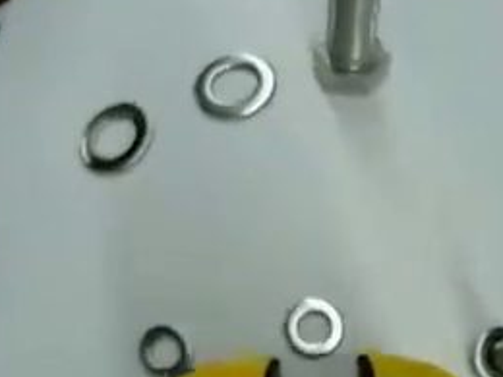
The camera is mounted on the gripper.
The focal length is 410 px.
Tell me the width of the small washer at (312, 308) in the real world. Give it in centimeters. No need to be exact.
2
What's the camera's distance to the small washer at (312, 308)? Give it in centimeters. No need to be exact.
13
